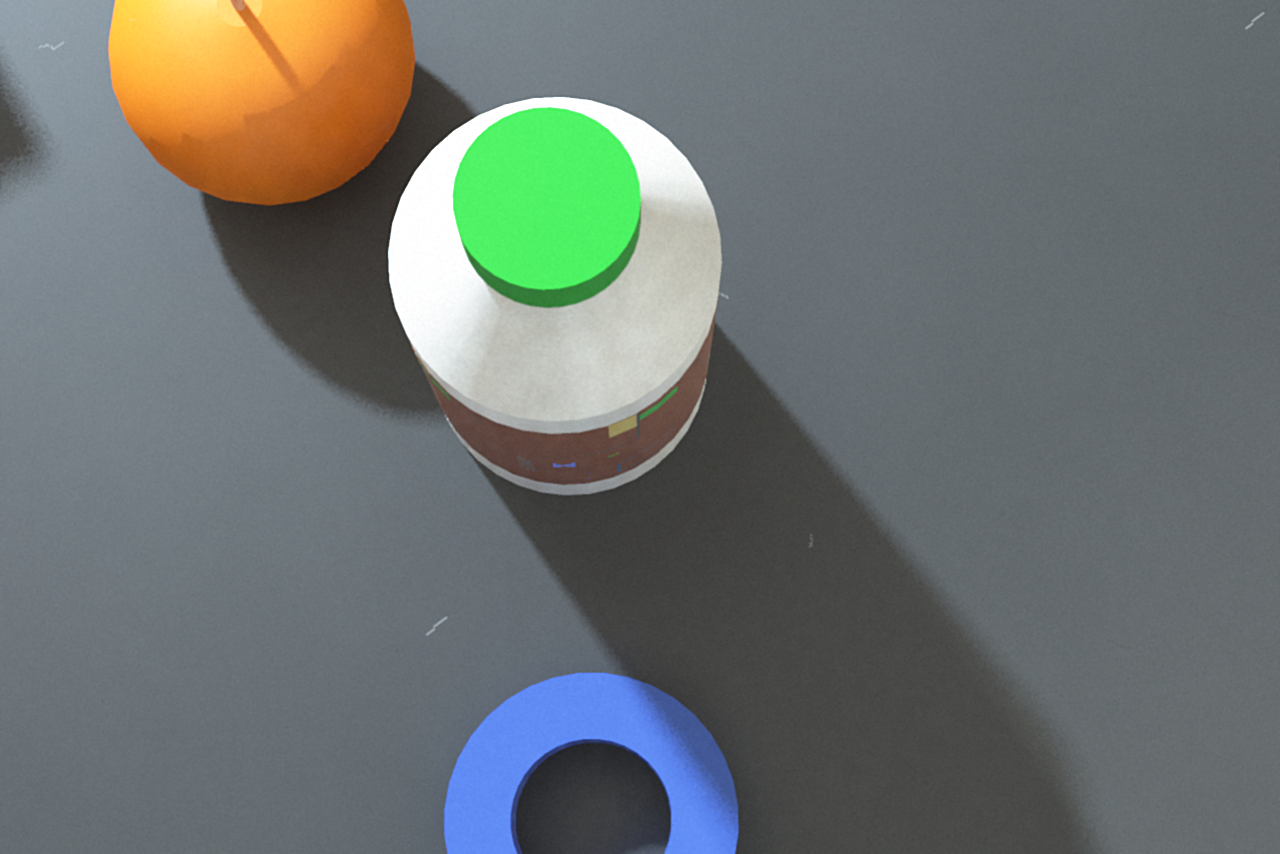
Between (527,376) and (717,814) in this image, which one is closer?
(527,376)

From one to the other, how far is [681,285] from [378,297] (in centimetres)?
11.8

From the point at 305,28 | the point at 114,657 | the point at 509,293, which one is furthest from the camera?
the point at 114,657

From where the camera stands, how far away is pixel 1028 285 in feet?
1.606

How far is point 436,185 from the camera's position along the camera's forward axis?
392 mm

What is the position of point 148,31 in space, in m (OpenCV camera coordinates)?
(-0.096, -0.077, 0.445)

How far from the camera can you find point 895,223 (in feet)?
1.614

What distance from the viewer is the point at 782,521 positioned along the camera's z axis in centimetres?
48.1

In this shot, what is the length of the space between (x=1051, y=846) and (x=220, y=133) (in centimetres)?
22.1

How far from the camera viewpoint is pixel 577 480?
1.516ft

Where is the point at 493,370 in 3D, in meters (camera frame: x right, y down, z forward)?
(-0.025, -0.010, 0.389)

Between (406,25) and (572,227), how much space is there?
12.0 cm

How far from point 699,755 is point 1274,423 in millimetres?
142

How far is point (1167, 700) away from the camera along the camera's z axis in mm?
474

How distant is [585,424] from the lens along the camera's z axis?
1.316 feet

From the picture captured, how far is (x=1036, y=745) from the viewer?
47.2 cm

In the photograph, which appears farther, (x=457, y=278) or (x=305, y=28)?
(x=305, y=28)
